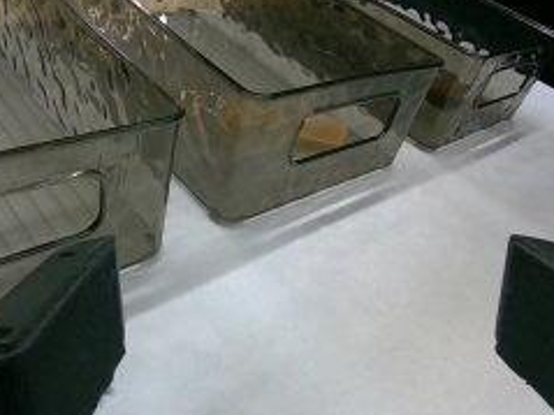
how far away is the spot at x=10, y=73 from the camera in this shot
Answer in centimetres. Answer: 32.0 centimetres from the camera.
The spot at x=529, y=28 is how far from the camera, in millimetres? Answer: Looks like 429 millimetres.
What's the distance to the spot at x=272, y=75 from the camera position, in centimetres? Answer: Around 41.0 centimetres.
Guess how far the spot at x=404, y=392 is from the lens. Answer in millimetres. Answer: It's about 210 millimetres away.
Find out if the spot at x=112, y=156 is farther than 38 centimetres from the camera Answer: Nope
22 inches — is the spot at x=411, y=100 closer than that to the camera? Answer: Yep
